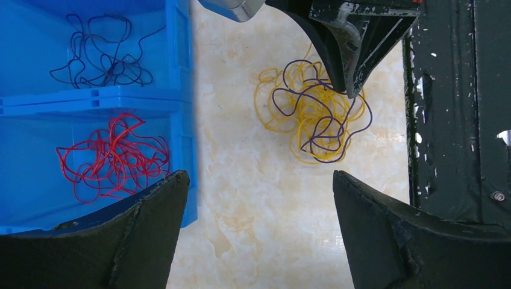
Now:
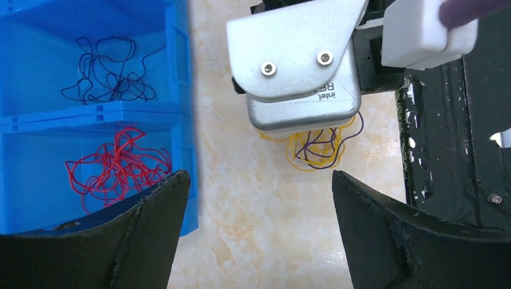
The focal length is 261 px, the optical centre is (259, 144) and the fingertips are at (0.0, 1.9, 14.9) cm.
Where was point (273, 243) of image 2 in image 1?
[273, 235]
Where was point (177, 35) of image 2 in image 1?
[178, 16]
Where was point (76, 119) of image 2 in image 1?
[69, 104]
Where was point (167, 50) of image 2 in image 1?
[167, 32]
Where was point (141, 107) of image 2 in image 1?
[140, 93]
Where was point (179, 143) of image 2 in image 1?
[179, 132]
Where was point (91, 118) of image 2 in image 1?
[86, 104]
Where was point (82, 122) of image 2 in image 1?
[76, 107]
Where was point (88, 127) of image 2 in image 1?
[81, 112]
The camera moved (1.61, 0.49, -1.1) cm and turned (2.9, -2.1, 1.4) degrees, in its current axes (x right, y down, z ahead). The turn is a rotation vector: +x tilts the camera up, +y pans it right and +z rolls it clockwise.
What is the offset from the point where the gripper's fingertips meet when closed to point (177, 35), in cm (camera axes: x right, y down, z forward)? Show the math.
Same point in image 1: (178, 16)
Lens distortion: small
Without the rotation = (178, 16) rotated by (-2.9, 2.1, -1.4) degrees = (187, 35)
Disparity in x = 187 - 177 = 10 px
Pixels from centre = 187 - 259 = -72 px
Depth = (focal length * move right - pixels from centre * move ahead) / disparity = (261 * 1.61 - (-72) * (-1.1)) / 10 = (420.21 - 79.2) / 10 = 341.01 / 10 = 34.1 cm
Right of the camera = (x - centre x) * depth / focal length = (177 - 259) * 34.1 / 261 = -10.7 cm
Down from the camera = (y - centre y) * depth / focal length = (35 - 144) * 34.1 / 261 = -14.2 cm
From the fingertips = (right, down, depth) - fingertips = (-10.7, -14.2, 34.1) - (0.0, 1.9, 14.9) = (-10.7, -16.1, 19.2) cm
Between the fingers? no
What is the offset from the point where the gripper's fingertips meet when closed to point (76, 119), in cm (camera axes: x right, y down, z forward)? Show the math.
Same point in image 1: (69, 104)
Lens distortion: small
Without the rotation = (69, 104) rotated by (-2.9, 2.1, -1.4) degrees = (84, 123)
Disparity in x = 84 - 76 = 8 px, too small to triangulate
Depth ≈ 29.7 cm
Right of the camera ≈ -21.2 cm
Down from the camera ≈ -2.9 cm
From the fingertips = (right, down, depth) - fingertips = (-21.2, -2.9, 29.7) - (0.0, 1.9, 14.9) = (-21.2, -4.8, 14.8) cm
Between the fingers? no
